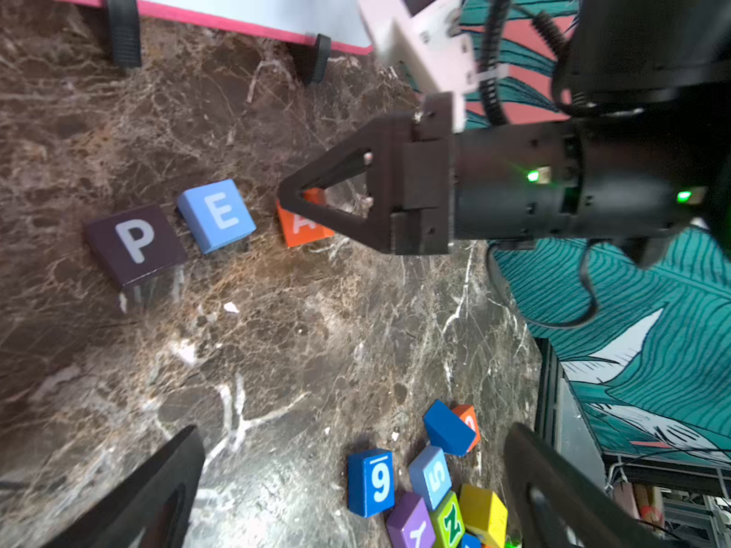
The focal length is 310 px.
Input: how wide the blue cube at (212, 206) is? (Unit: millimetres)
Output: I'd put it at 31 mm.
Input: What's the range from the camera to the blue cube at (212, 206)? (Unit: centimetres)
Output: Maybe 16 cm.
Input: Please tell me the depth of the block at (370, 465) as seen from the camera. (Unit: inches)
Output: Depth: 8 in.
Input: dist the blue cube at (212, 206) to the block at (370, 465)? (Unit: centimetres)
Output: It comes to 17 cm.
